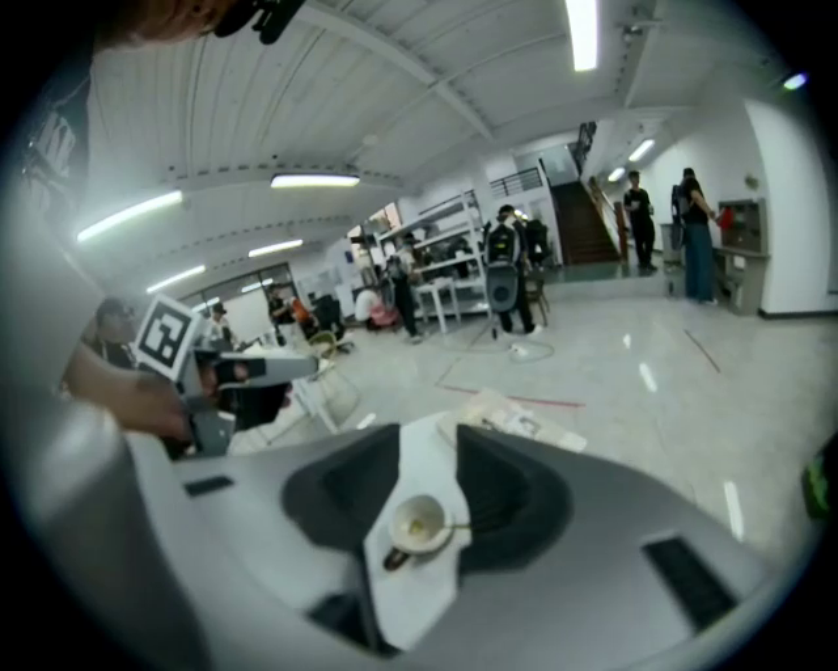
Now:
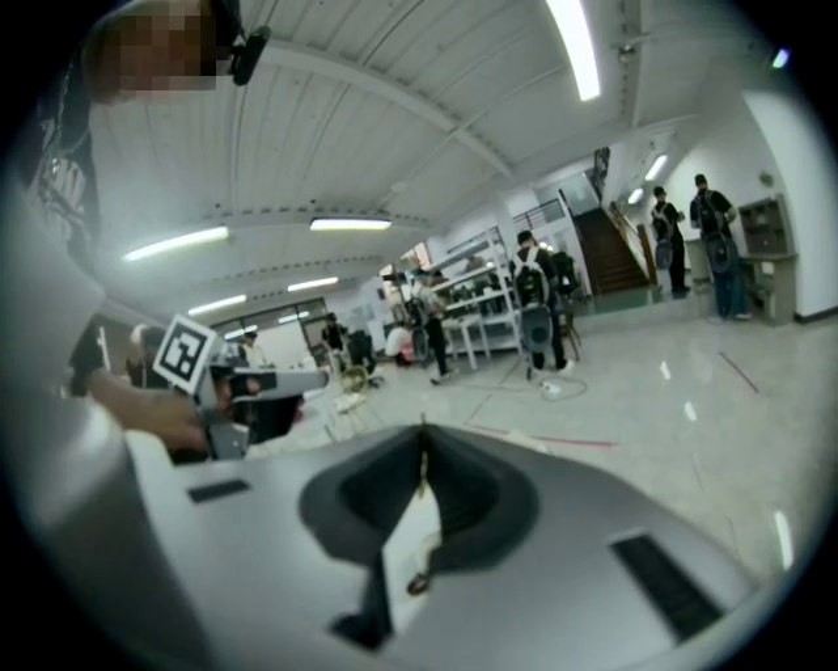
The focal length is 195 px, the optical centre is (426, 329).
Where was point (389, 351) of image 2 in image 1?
[359, 316]
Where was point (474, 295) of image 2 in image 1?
[446, 258]
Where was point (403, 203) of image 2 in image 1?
[374, 159]
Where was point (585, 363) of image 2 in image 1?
[553, 329]
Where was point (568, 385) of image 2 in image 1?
[536, 349]
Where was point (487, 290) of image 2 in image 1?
[459, 253]
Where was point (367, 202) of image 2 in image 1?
[334, 157]
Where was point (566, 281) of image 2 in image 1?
[538, 249]
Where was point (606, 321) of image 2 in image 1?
[575, 291]
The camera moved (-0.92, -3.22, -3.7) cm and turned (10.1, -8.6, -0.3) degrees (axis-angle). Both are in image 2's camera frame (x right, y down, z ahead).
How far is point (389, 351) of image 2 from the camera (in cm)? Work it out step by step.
In image 1: (359, 316)
Lens distortion: small
Without the rotation = (359, 316) rotated by (-10.1, 8.6, 0.3) degrees = (390, 350)
Disparity in x = 390 - 389 = 1 px, too small to triangulate
Estimated depth ~ 439.8 cm
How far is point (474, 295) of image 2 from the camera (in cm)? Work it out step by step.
In image 1: (446, 258)
Lens distortion: small
Without the rotation = (446, 258) rotated by (-10.1, 8.6, 0.3) degrees = (475, 294)
Disparity in x = 475 - 474 = 1 px, too small to triangulate
Estimated depth ~ 331.7 cm
